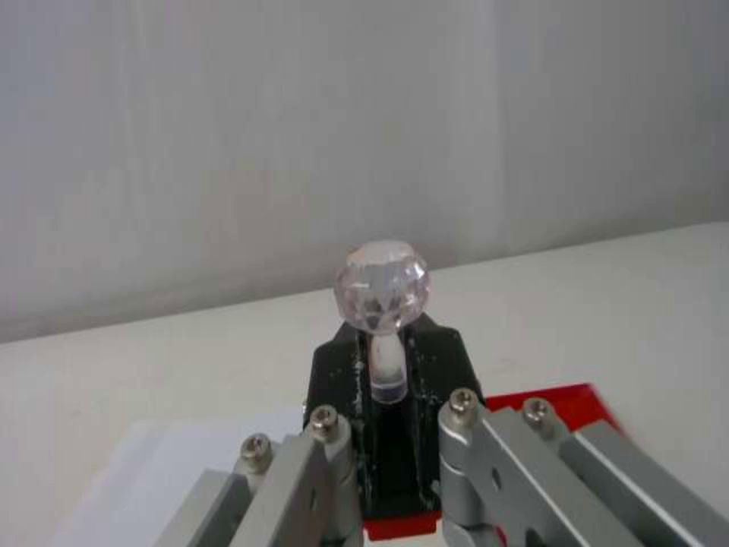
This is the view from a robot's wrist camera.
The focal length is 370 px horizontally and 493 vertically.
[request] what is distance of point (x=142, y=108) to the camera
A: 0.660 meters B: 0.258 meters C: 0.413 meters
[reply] C
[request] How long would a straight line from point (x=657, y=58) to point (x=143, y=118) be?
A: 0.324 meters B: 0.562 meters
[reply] B
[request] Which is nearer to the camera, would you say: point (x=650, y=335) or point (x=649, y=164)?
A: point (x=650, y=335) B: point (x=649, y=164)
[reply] A
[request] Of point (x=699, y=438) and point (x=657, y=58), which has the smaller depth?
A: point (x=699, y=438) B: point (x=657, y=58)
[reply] A
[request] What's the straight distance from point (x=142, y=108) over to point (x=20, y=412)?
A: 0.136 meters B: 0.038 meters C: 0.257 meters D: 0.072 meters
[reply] C
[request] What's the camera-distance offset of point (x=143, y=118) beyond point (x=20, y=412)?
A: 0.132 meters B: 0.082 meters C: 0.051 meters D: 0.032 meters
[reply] B
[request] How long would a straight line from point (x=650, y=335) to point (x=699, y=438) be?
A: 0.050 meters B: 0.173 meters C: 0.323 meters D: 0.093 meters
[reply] D
